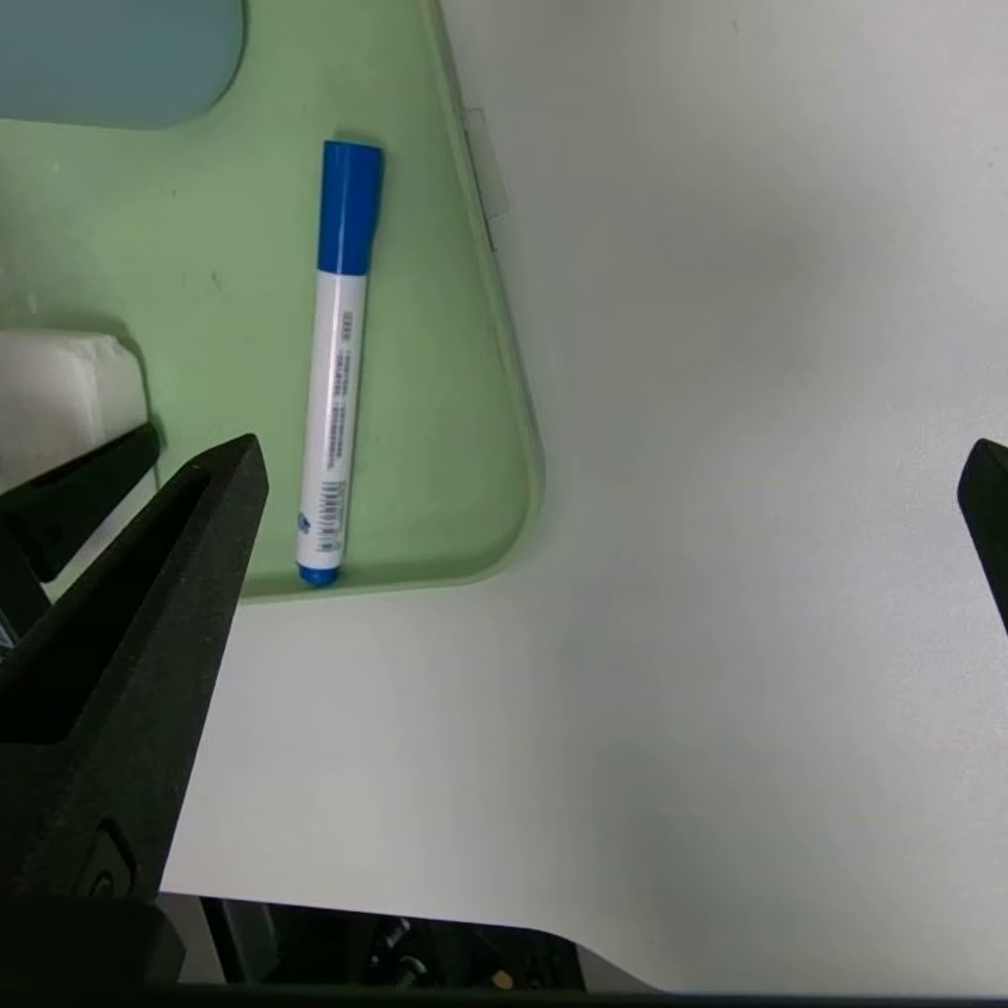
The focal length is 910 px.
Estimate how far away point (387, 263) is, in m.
0.287
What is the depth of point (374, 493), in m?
0.312
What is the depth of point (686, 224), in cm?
25.1
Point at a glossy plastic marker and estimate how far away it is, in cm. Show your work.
Position in the image: (335, 366)
Edges: (323, 587), (354, 142)
Span in the image = √((354 − 323)² + (587 − 142)²) = 446 px
Physical span ≈ 14.5 cm
Distance = focal length × physical span ÷ span in the image = 910 × 14.5 ÷ 446 = 29.6 cm
